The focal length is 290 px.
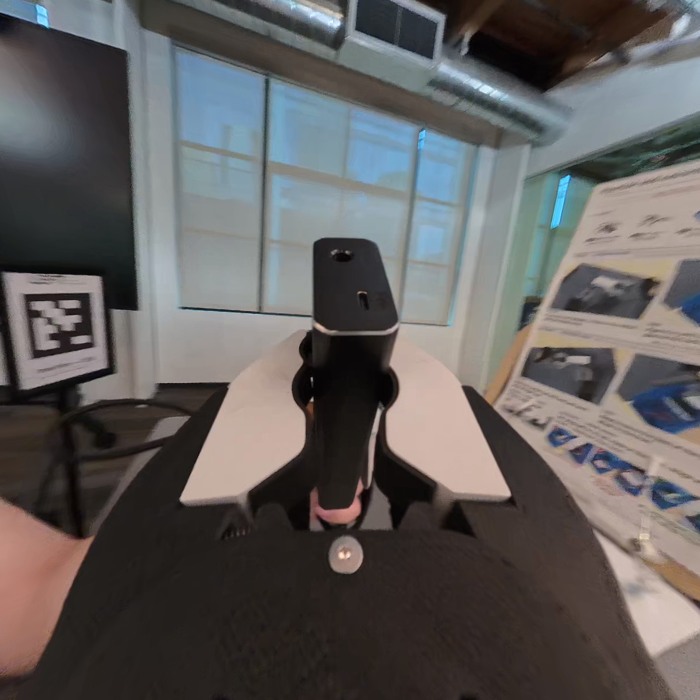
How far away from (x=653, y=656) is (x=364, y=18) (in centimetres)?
288.3

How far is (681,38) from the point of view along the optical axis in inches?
76.89

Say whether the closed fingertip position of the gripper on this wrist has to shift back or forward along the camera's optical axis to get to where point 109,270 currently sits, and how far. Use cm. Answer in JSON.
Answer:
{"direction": "forward", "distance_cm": 106.9}

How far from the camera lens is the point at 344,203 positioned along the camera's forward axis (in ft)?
9.772

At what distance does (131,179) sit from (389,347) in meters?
1.553

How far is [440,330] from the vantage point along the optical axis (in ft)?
11.729

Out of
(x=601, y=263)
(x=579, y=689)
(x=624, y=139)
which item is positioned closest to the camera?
(x=579, y=689)

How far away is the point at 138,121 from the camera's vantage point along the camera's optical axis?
7.045 feet

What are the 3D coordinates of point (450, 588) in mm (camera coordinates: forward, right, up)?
(46, 16, -37)

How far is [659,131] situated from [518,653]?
342.6cm

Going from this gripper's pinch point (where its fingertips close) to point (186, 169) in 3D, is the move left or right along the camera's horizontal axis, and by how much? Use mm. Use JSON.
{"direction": "left", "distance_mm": 1393}

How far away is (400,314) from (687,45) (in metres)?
2.733

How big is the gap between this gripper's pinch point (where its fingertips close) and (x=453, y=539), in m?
0.103

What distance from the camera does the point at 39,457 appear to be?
5.347 ft

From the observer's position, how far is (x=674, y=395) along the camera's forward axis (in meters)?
0.318

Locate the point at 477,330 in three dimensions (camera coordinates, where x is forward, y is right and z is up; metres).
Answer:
(3.501, 1.515, 0.237)

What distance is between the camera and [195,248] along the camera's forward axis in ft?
8.672

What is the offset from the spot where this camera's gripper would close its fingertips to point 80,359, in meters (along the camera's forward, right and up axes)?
(0.633, -0.713, -0.032)

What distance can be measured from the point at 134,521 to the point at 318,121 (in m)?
3.453

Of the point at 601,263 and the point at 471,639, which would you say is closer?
the point at 471,639

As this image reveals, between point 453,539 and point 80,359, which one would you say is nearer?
point 453,539

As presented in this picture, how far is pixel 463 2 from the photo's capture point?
224.0 cm

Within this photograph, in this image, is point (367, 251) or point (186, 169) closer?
point (367, 251)

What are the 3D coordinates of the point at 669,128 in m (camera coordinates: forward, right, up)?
(2.054, 2.233, 1.552)

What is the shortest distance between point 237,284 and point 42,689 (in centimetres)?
303.6

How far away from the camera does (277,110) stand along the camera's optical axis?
2.613 metres

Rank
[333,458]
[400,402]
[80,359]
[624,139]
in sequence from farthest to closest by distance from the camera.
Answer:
[624,139] → [80,359] → [333,458] → [400,402]
